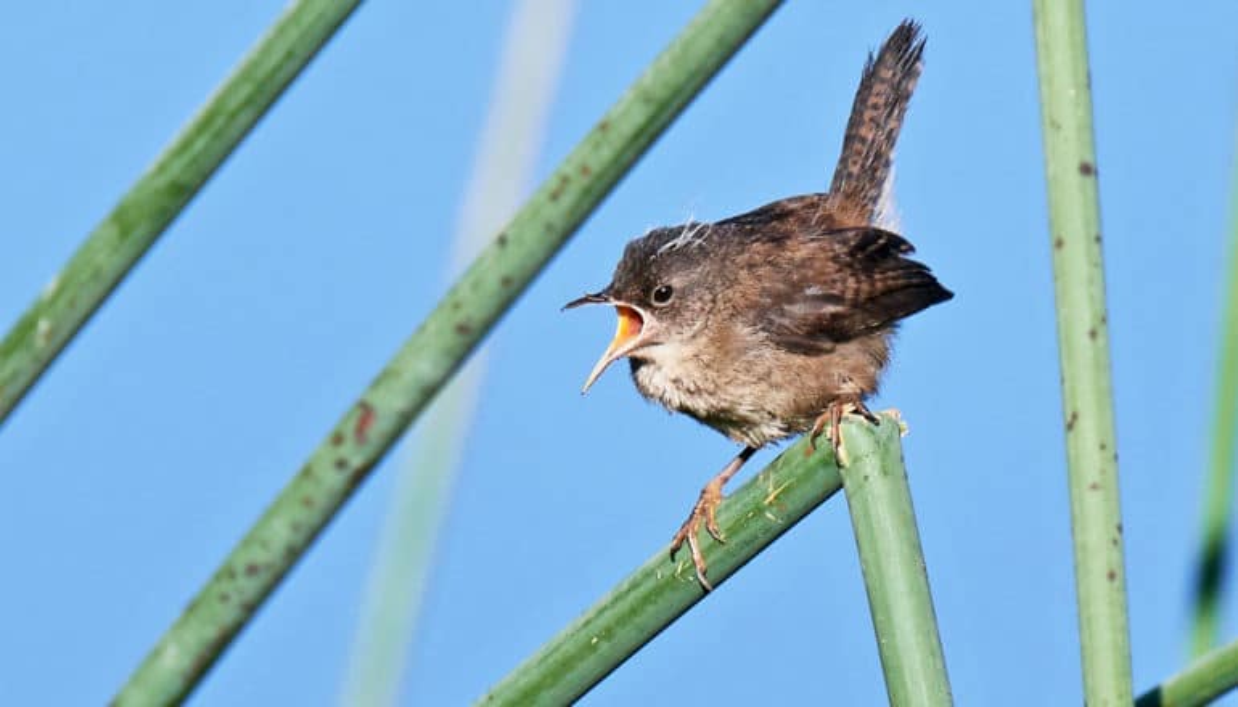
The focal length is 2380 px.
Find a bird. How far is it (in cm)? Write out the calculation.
Location: (777, 299)
Edge pixels: (671, 555), (922, 34)
Size in pixels = sqrt((922 - 671)^2 + (555 - 34)^2) = 578 px
Physical size ≈ 11.8 cm
Depth = focal length * physical size / size in pixels = 2380 * 11.8 / 578 = 48.6 cm
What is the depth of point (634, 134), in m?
0.297
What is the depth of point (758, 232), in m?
0.507
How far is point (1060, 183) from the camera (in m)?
0.313
